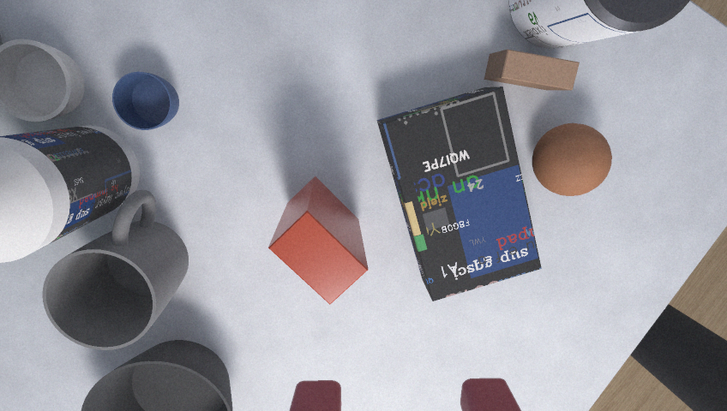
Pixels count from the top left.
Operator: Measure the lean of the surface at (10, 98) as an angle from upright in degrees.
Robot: 6 deg
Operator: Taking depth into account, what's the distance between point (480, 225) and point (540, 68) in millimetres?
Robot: 122 mm
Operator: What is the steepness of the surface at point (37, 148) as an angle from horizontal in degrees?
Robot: 90 deg
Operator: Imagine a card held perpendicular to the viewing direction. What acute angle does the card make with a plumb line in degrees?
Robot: 76 deg
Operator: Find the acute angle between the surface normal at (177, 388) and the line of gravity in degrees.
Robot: 0 deg
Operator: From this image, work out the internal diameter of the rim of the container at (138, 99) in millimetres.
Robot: 39 mm
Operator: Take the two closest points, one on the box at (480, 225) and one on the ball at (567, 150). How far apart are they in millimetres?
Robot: 17 mm
